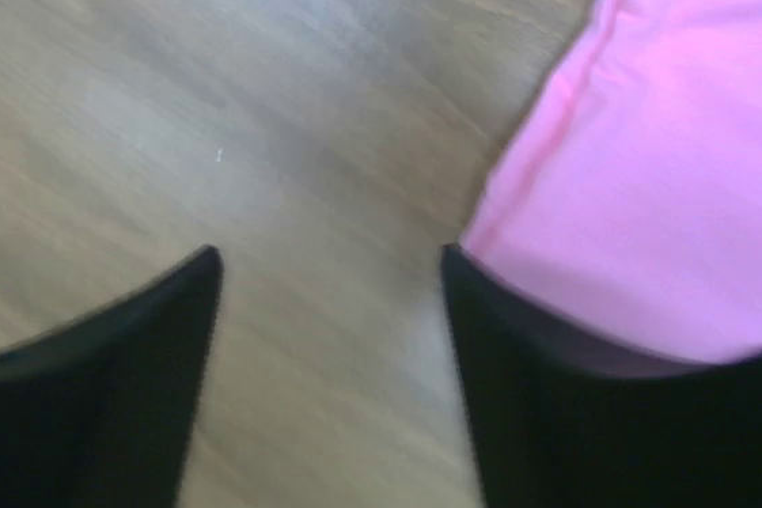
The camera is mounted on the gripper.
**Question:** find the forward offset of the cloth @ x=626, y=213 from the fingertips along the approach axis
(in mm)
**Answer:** Approx. 34mm

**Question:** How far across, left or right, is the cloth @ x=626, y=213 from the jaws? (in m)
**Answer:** Right: 0.106m

